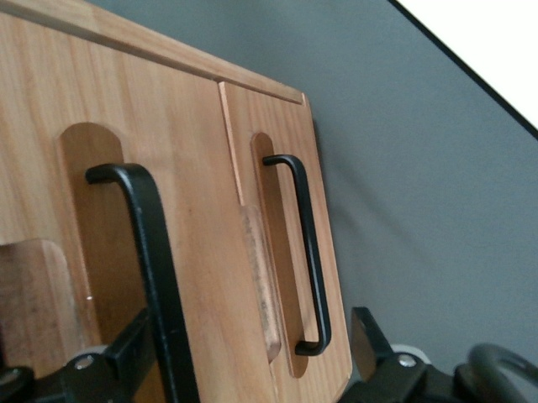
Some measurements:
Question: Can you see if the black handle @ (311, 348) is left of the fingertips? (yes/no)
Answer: no

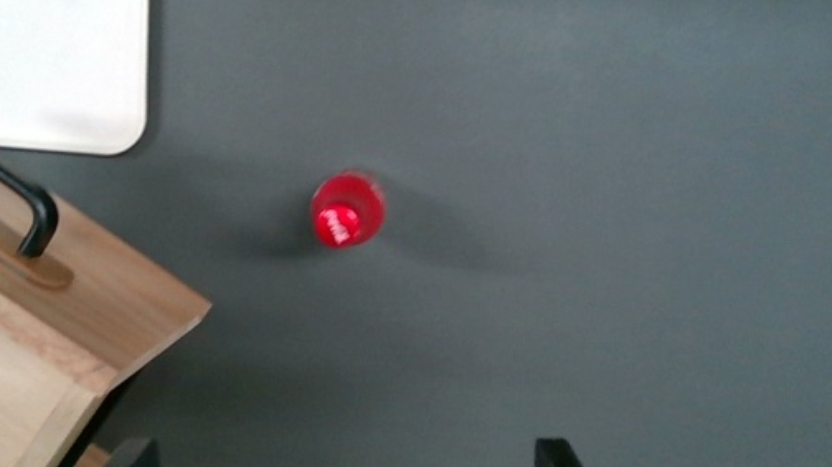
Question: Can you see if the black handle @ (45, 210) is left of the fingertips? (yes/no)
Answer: yes

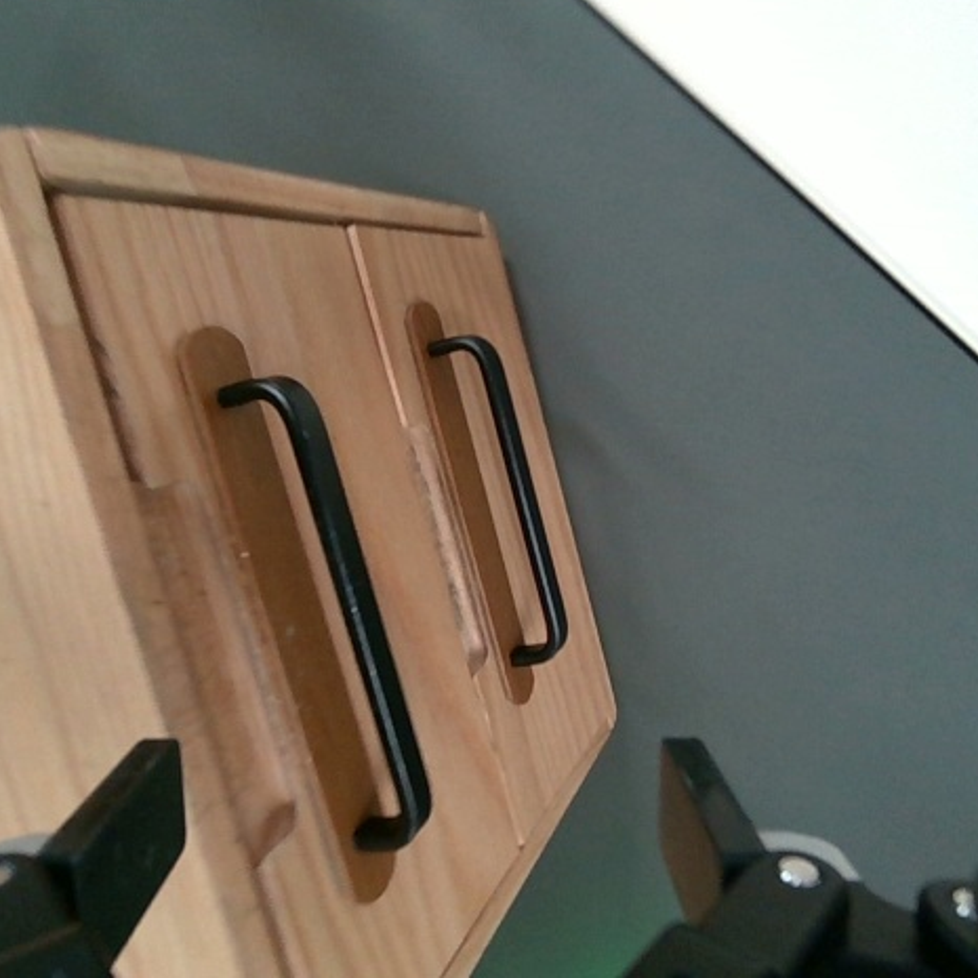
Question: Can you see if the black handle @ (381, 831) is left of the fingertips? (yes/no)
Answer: yes

